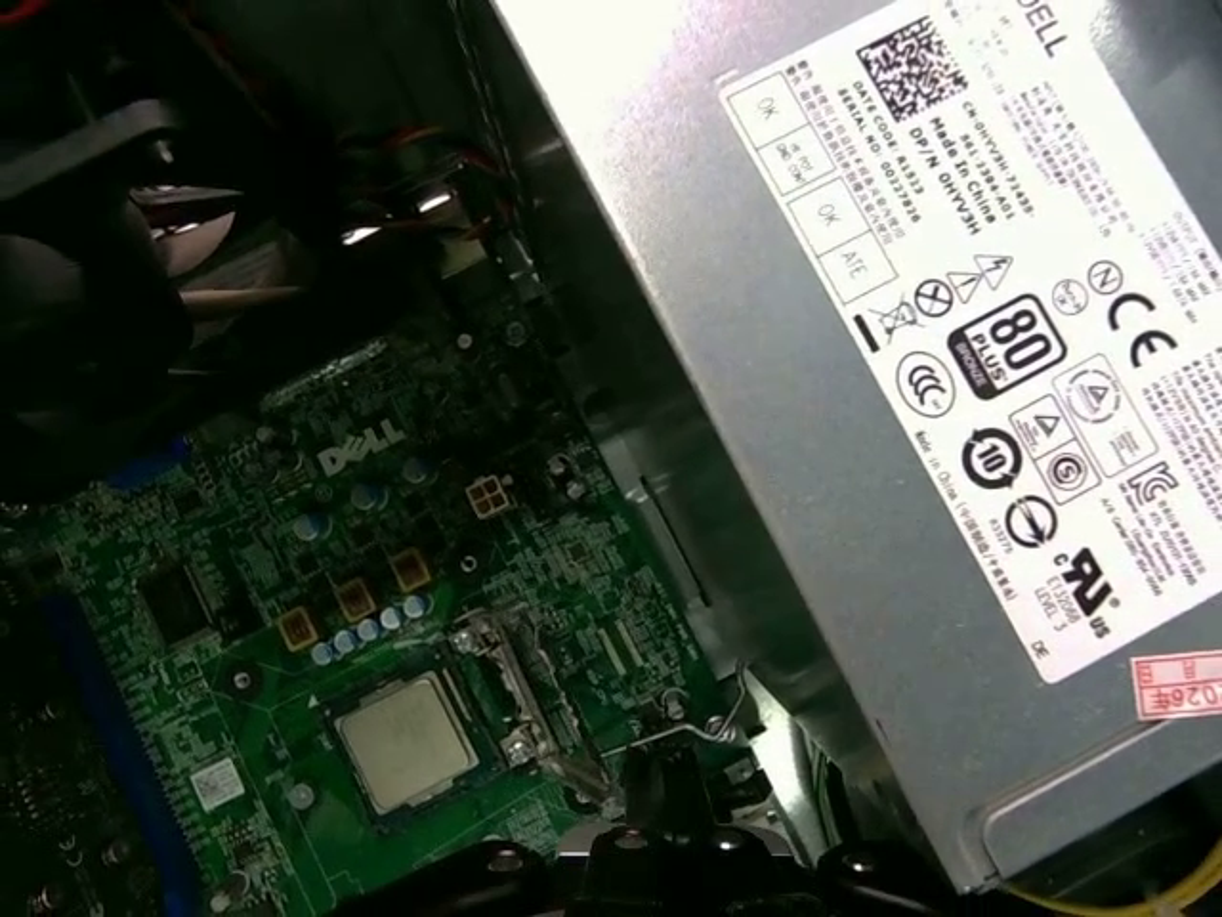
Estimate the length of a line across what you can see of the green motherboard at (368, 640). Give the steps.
Real size ≈ 15.9 cm
Edges: (151, 757), (625, 504)
Size in pixels = sqrt((625 - 151)^2 + (757 - 504)^2) = 537 px
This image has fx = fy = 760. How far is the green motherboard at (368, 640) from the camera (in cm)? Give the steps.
Depth = focal length * real size / size in pixels = 760 * 15.9 / 537 = 22.5 cm
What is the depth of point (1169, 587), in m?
0.08
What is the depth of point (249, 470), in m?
0.23
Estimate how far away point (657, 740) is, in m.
0.22
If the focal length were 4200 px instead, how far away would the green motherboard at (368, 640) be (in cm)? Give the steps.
Depth = focal length * real size / size in pixels = 4200 * 15.9 / 537 = 124.4 cm
